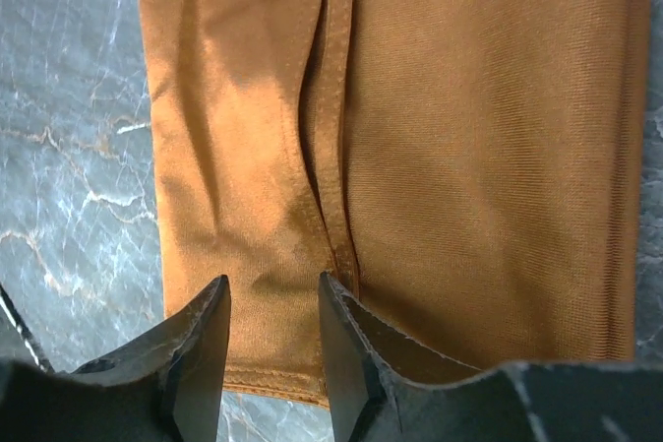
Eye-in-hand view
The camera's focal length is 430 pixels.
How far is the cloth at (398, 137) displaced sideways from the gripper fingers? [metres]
right 0.039 m
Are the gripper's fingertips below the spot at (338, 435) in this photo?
no
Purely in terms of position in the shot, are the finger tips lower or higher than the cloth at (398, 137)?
lower
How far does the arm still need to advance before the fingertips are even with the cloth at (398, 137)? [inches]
1.0 in
